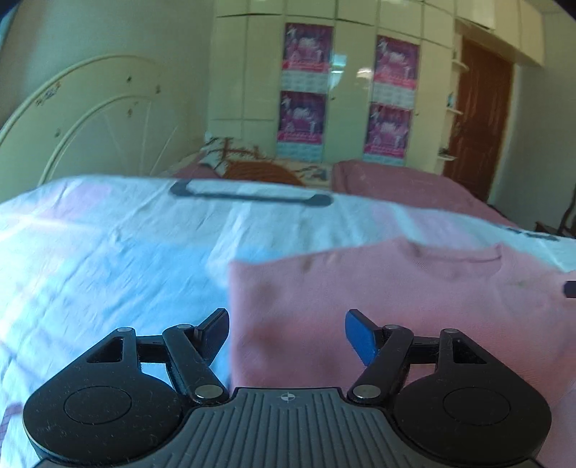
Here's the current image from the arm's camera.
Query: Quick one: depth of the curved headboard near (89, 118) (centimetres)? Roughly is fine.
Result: 70 cm
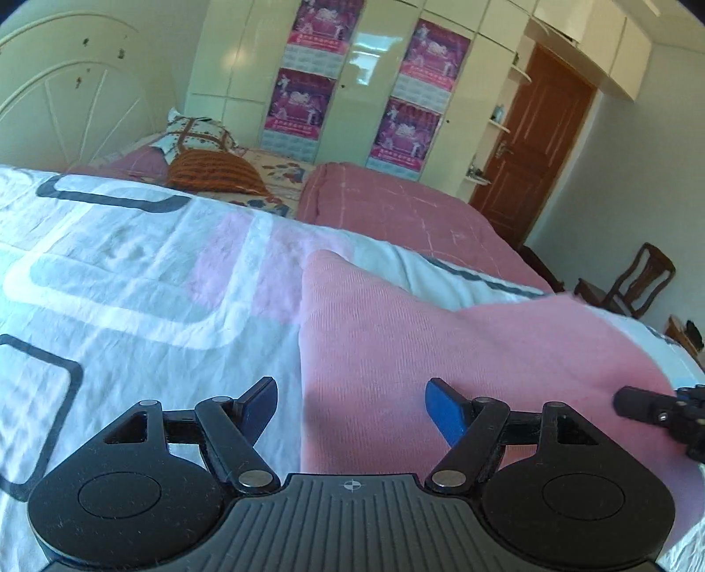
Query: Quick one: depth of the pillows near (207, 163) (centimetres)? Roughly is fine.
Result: 106 cm
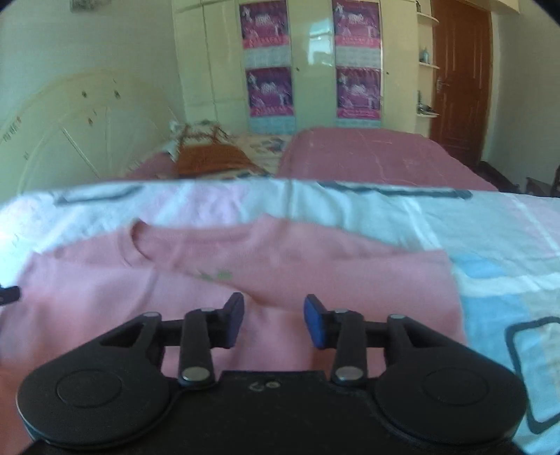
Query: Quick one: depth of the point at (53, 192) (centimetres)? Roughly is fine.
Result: 48 cm
